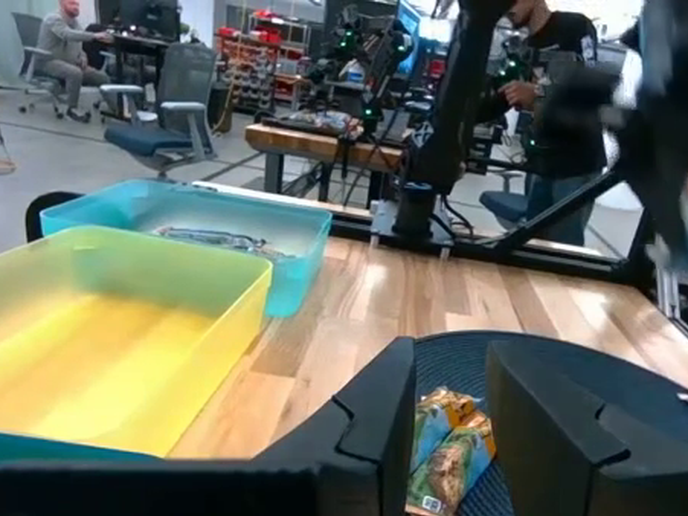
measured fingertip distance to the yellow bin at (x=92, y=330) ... 43.6 cm
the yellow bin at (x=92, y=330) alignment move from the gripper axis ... left 29.5 cm and down 13.4 cm
